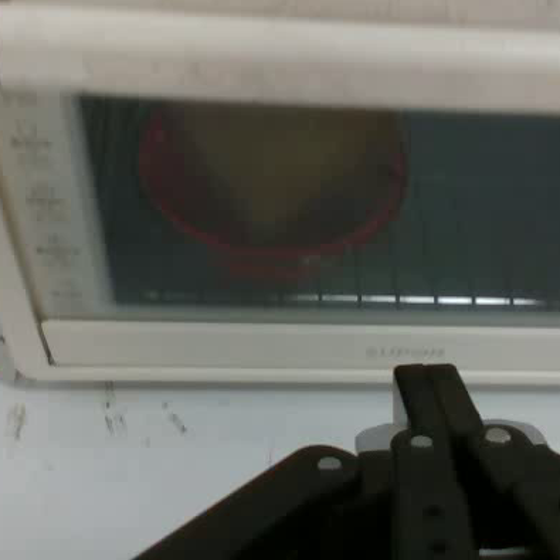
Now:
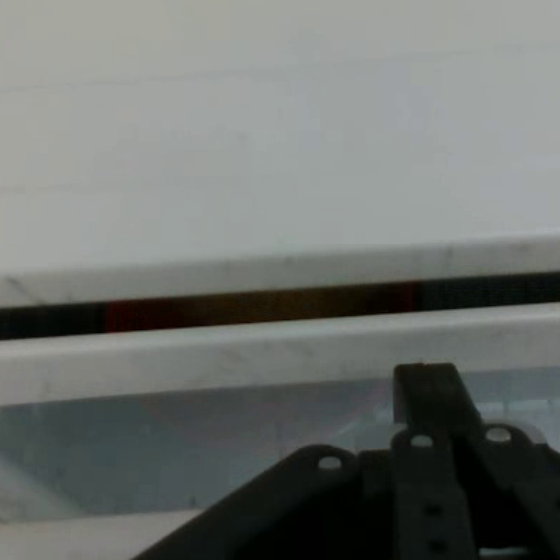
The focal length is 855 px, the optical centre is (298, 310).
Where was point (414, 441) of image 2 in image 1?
on the gripper
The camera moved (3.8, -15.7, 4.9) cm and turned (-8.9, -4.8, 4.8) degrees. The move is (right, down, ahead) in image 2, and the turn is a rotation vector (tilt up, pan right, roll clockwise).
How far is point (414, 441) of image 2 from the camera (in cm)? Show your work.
In image 1: it moves with the camera, so can't triangulate
Depth ≈ 15.1 cm
